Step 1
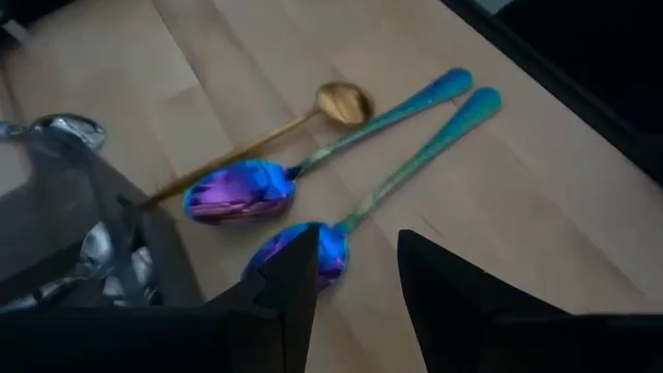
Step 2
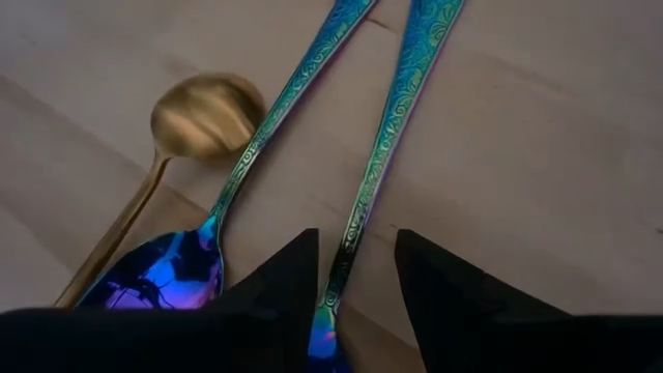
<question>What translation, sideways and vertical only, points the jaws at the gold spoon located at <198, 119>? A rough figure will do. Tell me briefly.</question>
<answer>The move is 0.05 metres left and 0.04 metres up.</answer>
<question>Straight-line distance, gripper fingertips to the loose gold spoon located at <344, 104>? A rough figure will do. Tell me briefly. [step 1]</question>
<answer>0.14 metres.</answer>
